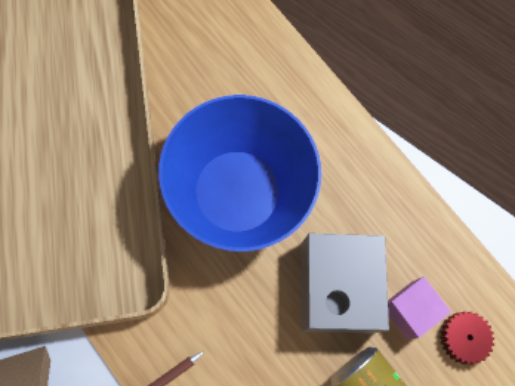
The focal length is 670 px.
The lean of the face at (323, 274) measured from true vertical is 90°.
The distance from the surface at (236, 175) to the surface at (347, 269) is 0.147 meters.
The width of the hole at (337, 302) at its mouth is 0.021 meters.
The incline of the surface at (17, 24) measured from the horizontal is 0°.
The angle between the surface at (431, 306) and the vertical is 90°.
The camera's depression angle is 75°.
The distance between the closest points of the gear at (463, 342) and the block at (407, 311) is 0.008 meters.
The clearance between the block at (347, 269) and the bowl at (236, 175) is 0.015 meters.
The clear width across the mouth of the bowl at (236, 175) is 0.137 meters.
